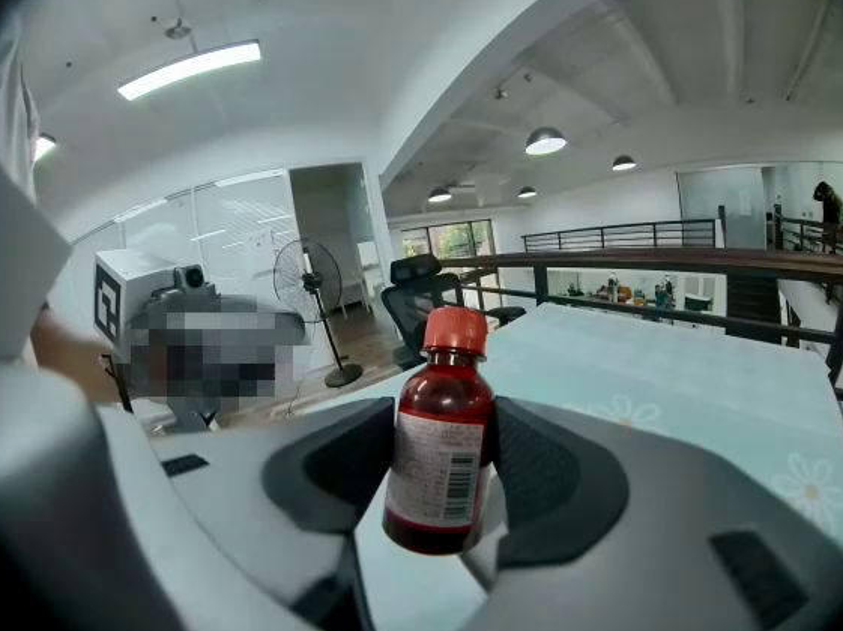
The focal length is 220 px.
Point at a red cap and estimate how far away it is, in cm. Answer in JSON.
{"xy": [456, 332], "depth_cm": 10.2}
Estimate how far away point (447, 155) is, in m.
5.247
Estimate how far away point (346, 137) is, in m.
2.401
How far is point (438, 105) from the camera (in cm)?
142.7
